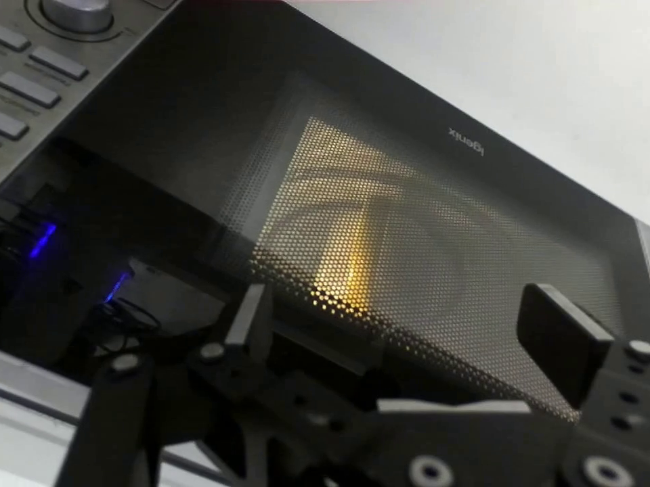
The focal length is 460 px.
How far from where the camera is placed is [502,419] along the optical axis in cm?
8.7

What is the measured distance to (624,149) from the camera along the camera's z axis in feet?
1.02

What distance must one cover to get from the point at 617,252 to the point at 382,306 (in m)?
0.19

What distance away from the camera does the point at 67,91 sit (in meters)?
0.19

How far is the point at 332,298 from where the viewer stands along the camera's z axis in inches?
7.58

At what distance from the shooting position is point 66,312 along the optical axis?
0.481ft

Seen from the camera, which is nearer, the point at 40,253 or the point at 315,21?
the point at 40,253

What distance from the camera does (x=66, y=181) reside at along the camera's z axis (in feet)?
0.55

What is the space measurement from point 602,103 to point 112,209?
28.6cm

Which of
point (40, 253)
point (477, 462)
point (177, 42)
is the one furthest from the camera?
point (177, 42)

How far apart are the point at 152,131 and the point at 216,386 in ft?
0.44

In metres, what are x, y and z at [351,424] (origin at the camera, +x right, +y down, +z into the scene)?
(0.005, 0.032, 0.083)

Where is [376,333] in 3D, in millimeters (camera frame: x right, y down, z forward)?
(21, 37, 194)

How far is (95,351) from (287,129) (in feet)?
0.45

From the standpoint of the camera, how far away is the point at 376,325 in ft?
0.64

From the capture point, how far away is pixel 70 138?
176mm

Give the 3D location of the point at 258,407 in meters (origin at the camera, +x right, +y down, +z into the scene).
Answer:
(-0.013, 0.032, 0.090)

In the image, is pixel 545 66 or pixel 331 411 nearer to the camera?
pixel 331 411

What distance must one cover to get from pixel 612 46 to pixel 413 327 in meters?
0.20

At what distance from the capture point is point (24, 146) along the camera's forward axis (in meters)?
0.17

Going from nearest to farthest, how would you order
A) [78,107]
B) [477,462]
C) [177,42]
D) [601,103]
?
1. [477,462]
2. [78,107]
3. [177,42]
4. [601,103]

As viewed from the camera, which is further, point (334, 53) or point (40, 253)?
point (334, 53)
